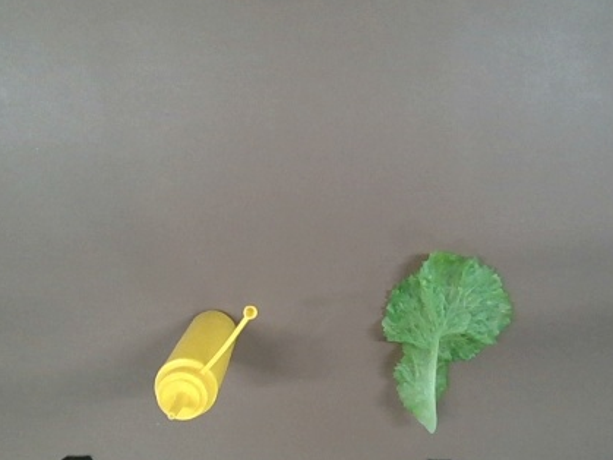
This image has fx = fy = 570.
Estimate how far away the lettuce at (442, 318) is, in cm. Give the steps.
Actual span ≈ 14.4 cm
Opposite edges: (396, 386), (480, 263)
Apparent span = √((480 − 396)² + (386 − 263)²) = 149 px
Distance = focal length × actual span / apparent span = 570 × 14.4 / 149 = 55.1 cm
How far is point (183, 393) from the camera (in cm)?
41.3
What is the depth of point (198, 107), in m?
0.518
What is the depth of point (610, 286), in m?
0.557
